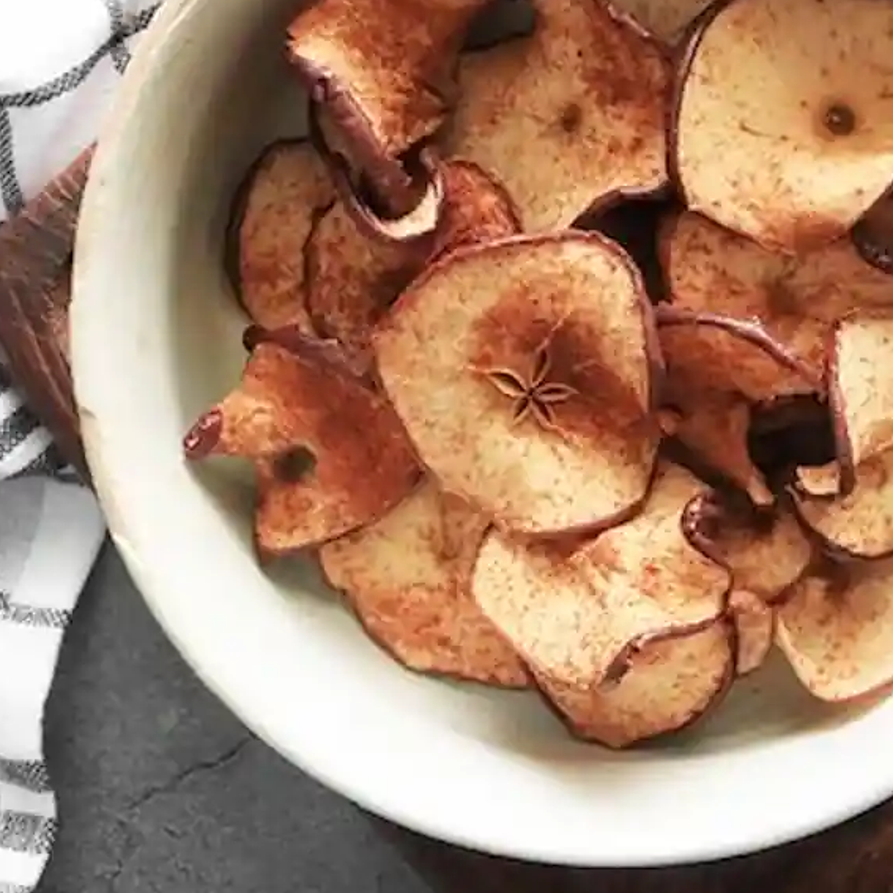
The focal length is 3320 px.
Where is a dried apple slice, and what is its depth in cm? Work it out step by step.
Location: (528, 378)
Edges: (463, 249), (603, 525)
Apparent size = sqrt((603 - 463)^2 + (525 - 249)^2) = 309 px
Physical size: about 6.1 cm
Depth = focal length * physical size / apparent size = 3320 * 6.1 / 309 = 65.5 cm
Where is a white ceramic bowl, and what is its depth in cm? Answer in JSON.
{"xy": [199, 323], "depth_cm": 67.7}
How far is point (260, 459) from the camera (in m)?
0.665
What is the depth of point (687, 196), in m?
0.662
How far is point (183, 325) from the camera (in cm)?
66.8
